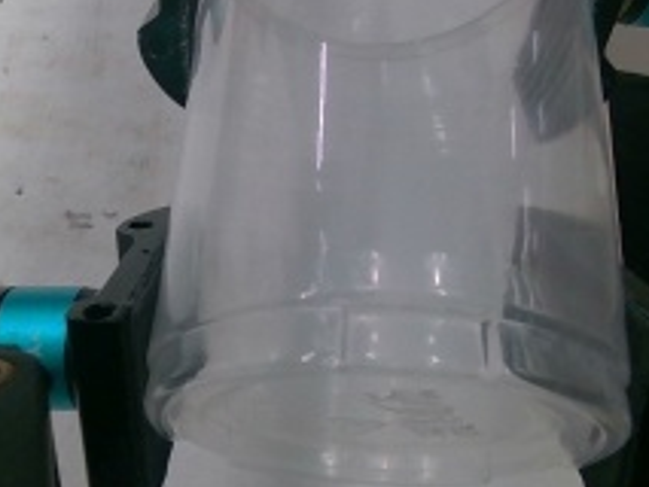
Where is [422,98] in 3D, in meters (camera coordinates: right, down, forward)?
(0.011, -0.016, 0.076)

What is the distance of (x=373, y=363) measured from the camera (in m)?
0.068

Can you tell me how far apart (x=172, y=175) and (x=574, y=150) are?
0.492ft

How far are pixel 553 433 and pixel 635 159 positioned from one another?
12.81 inches

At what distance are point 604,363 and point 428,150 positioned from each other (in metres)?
0.031

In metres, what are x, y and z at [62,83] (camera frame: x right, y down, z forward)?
(-0.085, -0.052, 0.212)

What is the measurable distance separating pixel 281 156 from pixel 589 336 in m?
0.040

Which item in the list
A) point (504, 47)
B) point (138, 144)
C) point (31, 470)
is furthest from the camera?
point (138, 144)

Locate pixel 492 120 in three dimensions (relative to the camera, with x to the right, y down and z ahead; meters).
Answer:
(0.019, -0.014, 0.077)

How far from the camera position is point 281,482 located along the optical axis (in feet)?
0.618

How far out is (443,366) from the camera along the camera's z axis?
6.9cm

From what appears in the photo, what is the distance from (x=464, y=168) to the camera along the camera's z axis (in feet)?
0.244

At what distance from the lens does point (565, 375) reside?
0.072 metres

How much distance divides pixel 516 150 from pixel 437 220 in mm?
13

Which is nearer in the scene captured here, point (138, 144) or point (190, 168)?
point (190, 168)

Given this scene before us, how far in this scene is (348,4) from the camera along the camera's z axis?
0.079 m

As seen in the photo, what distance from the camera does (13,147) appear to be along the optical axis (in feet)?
0.673

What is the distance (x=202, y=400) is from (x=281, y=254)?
0.068ft

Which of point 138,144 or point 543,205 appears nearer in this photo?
point 543,205

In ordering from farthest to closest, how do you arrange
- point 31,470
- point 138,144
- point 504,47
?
point 138,144
point 504,47
point 31,470

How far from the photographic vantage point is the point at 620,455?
0.087 m

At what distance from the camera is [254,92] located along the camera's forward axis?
8.1 cm
